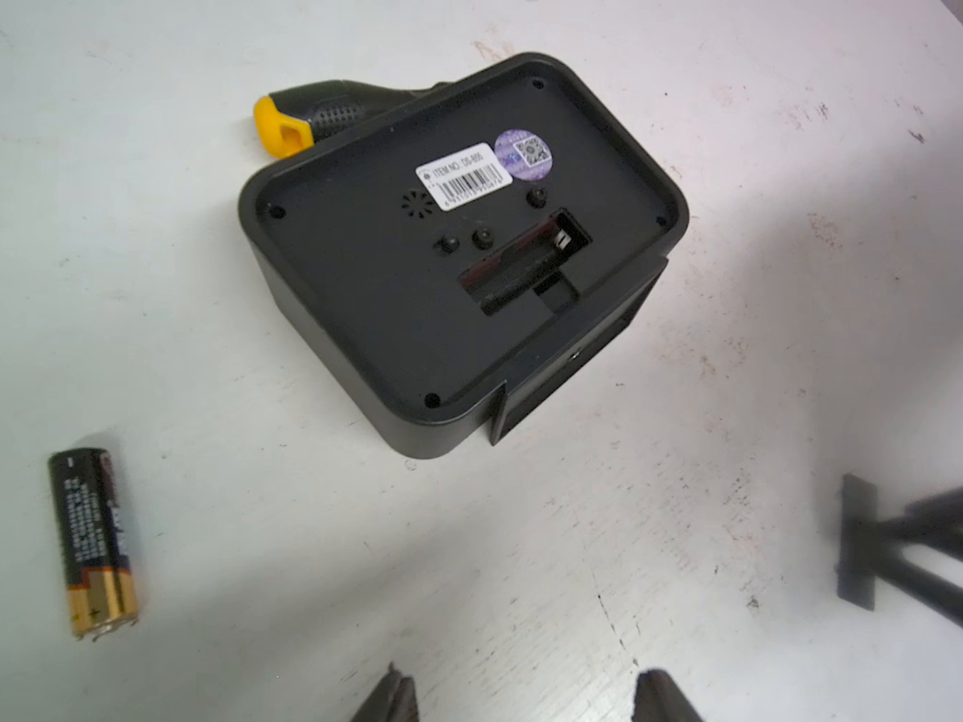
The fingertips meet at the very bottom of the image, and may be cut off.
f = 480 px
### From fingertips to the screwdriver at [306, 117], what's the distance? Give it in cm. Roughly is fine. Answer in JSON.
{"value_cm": 20}

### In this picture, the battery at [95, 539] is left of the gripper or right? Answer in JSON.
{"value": "left"}

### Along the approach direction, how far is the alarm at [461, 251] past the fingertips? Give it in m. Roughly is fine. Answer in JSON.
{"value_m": 0.11}

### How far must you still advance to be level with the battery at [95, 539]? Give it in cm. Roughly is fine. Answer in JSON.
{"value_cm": 4}

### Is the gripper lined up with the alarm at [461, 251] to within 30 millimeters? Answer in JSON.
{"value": false}

